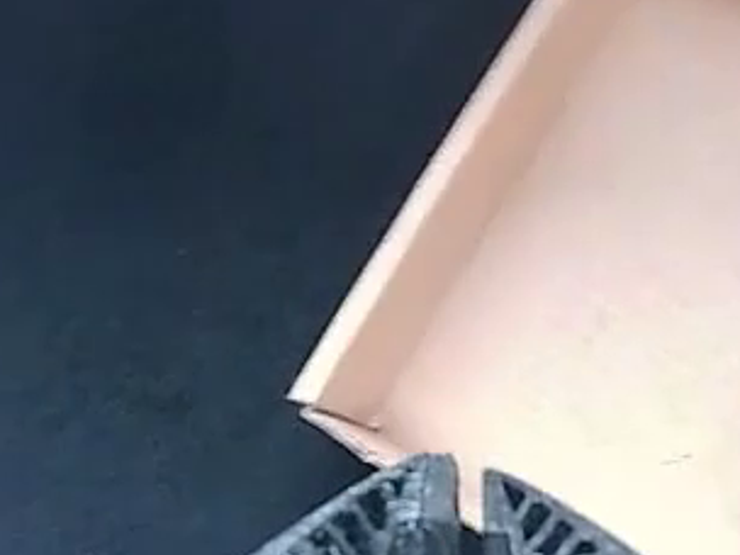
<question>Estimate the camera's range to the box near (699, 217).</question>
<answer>Its depth is about 27.5cm.</answer>
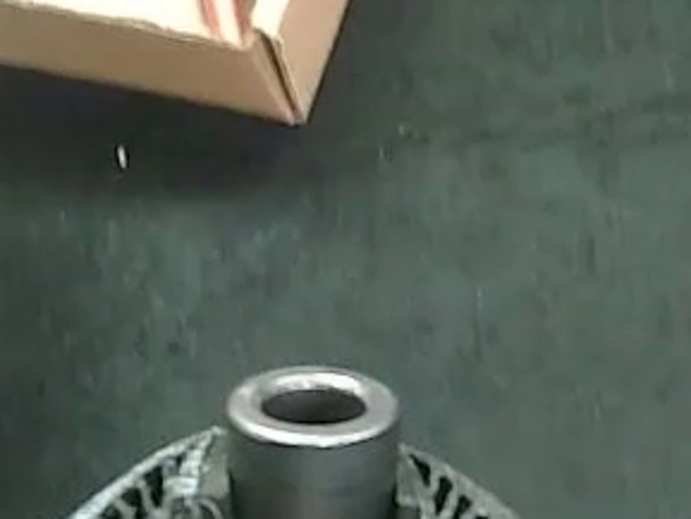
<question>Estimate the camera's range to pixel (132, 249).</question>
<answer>Its depth is about 27.0cm.</answer>
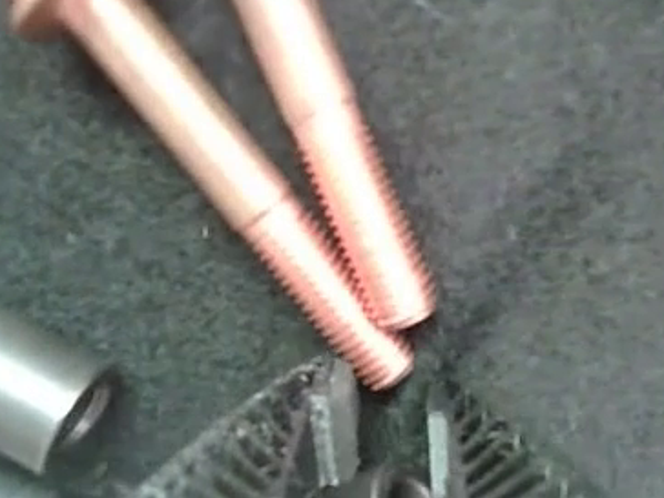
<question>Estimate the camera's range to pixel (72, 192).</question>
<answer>Its depth is about 14.9cm.</answer>
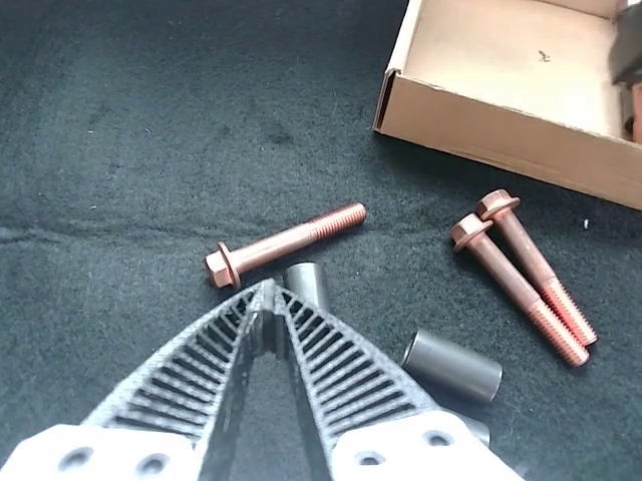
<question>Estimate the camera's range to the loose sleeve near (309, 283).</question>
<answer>Its depth is about 17.8cm.</answer>
